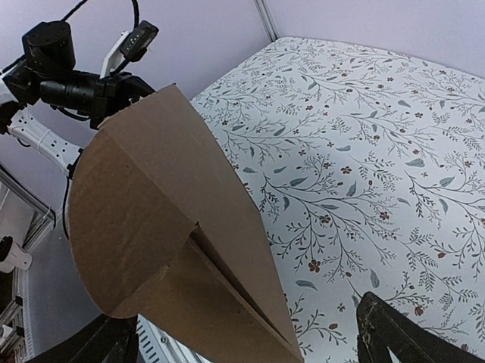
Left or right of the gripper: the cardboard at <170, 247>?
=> Left.
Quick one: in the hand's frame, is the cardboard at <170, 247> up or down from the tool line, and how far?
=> Up: 28 mm.
